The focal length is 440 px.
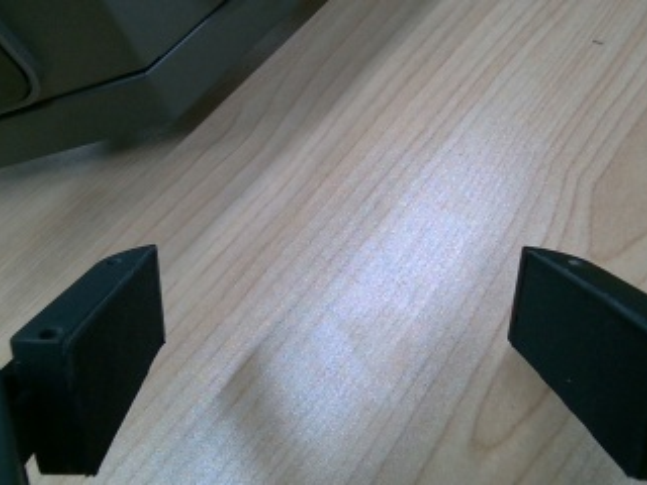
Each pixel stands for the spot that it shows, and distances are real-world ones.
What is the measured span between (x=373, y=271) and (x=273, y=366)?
40 millimetres

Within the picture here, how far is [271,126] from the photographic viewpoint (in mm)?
174

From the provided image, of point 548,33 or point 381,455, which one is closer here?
point 381,455

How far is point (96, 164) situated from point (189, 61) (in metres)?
0.066

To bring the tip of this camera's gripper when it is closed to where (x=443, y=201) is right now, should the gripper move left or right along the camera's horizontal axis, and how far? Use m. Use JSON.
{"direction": "right", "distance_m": 0.035}

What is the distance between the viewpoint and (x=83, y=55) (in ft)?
0.441

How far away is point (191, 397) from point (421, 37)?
0.163m

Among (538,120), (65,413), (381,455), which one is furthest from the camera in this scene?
(538,120)

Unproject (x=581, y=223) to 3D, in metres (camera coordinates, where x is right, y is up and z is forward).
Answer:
(0.074, 0.005, 0.130)

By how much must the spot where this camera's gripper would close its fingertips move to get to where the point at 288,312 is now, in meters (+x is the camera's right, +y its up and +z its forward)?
(-0.013, -0.013, 0.017)

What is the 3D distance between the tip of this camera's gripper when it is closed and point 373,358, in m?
0.027

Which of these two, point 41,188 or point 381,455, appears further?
point 41,188

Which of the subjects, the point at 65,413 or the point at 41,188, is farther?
the point at 41,188

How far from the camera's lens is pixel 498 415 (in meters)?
0.108

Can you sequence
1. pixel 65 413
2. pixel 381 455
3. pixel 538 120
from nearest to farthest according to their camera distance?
pixel 65 413, pixel 381 455, pixel 538 120

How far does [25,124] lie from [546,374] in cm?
17.9

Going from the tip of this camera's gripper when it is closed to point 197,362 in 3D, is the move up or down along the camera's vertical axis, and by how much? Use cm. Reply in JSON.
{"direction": "down", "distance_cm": 2.8}

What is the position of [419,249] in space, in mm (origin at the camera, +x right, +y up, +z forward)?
(29, -2, 134)

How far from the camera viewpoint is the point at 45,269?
0.511 ft

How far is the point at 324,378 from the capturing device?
11.9cm

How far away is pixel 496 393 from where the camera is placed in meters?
0.111

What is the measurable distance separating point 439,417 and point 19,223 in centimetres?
17.3

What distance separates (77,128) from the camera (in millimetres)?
156

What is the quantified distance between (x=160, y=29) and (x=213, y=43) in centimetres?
2.3

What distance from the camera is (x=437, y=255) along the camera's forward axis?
0.433 ft

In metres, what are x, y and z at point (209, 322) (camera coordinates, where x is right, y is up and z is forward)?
(-0.035, -0.025, 0.133)

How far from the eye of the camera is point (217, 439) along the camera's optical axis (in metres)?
0.115
